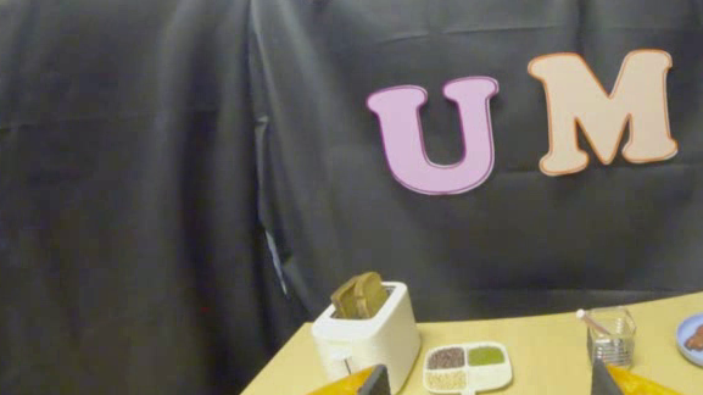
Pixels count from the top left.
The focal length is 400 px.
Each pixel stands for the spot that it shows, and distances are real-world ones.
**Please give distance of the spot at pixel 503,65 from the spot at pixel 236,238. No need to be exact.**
Looks like 77 cm.

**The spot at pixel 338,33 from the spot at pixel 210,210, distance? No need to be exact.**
Looks like 57 cm.

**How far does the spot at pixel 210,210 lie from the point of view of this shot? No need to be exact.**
It's about 90 cm away.

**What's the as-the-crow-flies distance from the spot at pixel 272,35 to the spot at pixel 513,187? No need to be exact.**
Roughly 77 cm in a straight line.

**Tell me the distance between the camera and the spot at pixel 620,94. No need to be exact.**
Estimated at 70 cm.

